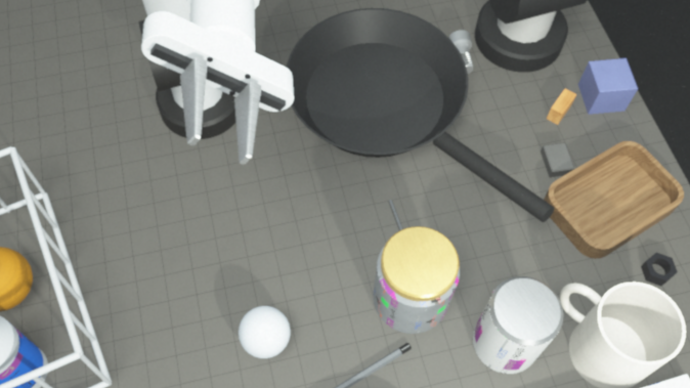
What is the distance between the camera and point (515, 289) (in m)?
0.75

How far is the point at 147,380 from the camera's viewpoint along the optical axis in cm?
80.8

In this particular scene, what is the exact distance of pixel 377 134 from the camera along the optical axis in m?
0.97

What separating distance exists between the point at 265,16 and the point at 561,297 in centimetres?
57.3

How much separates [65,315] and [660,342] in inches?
24.45

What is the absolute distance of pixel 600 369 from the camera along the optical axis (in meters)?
0.78

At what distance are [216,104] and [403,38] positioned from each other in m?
0.28

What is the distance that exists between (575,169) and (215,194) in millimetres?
451

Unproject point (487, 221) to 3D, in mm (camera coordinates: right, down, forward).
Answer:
(177, 34, 912)

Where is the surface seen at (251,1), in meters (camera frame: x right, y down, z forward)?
(-0.079, -0.162, 0.618)

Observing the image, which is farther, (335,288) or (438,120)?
(438,120)

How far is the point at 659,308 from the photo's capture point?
777mm

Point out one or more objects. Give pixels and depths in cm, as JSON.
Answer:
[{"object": "pan", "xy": [389, 91], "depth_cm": 100.2}, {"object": "can", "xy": [517, 325], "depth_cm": 73.2}, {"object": "block", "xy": [561, 106], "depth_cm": 96.9}]

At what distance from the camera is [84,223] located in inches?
35.47

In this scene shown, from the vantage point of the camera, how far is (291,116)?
0.98 metres

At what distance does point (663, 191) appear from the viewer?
3.061 ft
